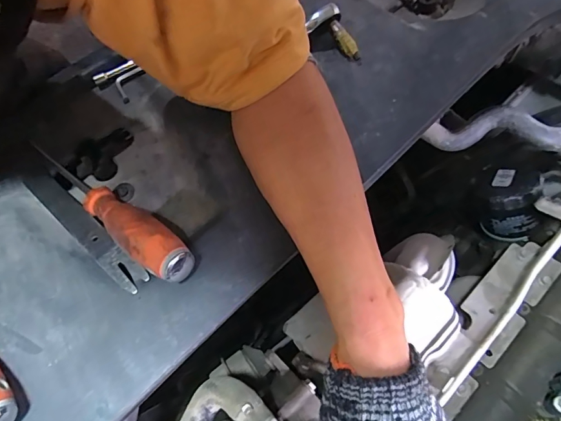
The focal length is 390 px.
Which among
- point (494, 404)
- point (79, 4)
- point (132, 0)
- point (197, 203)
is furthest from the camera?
point (494, 404)

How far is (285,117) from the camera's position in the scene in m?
0.275

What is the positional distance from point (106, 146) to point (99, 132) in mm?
23

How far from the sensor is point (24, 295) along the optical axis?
0.292 meters

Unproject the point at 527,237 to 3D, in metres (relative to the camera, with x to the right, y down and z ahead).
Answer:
(0.305, 0.034, 0.487)

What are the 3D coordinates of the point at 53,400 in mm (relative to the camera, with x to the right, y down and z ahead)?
(-152, 127, 264)

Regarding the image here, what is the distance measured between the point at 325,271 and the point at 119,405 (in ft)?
0.536

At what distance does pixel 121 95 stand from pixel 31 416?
0.301 metres

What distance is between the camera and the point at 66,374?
0.886 ft

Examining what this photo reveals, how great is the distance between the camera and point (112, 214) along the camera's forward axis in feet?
0.974

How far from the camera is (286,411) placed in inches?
13.58

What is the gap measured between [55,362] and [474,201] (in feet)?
2.206

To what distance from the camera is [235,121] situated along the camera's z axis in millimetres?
315

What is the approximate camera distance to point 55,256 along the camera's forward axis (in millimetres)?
303

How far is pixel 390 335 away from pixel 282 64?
0.195 metres

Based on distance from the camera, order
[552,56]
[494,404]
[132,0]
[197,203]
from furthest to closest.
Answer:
1. [552,56]
2. [494,404]
3. [197,203]
4. [132,0]

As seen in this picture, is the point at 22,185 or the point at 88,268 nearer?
the point at 88,268

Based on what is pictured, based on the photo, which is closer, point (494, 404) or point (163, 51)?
point (163, 51)

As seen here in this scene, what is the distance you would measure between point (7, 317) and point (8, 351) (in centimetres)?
2.5

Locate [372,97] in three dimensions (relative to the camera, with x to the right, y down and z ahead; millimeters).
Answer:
(82, -102, 355)

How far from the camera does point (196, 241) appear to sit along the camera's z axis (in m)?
0.303

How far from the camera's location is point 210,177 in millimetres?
328

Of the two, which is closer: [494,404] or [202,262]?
[202,262]
